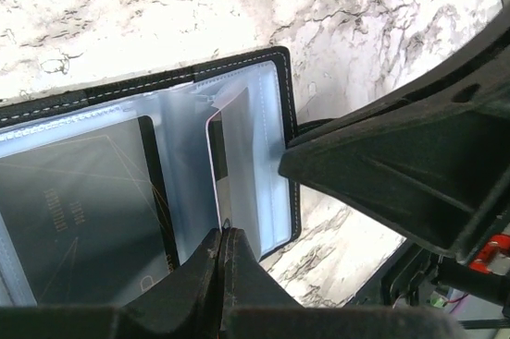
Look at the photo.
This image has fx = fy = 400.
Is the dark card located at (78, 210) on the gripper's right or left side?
Going by the photo, left.
